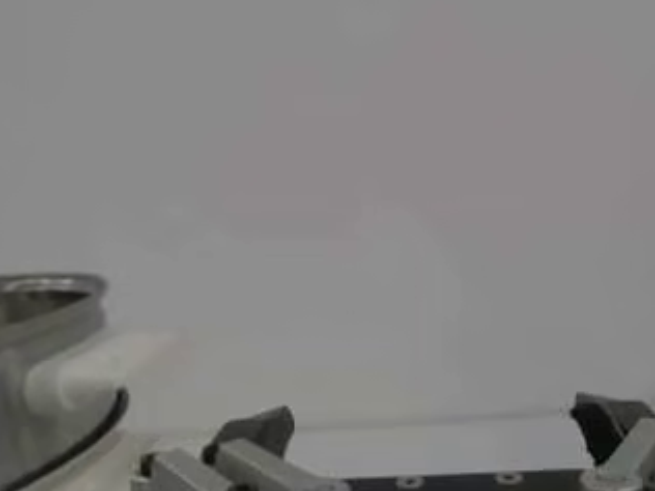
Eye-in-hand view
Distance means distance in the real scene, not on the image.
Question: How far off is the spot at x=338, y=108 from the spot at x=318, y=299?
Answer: 18.7 cm

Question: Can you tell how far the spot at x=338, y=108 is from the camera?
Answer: 64.8 cm

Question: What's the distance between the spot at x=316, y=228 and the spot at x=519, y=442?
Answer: 28.3 cm

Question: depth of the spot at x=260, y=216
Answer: 67.6 cm

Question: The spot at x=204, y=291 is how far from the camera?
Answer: 69.6 cm

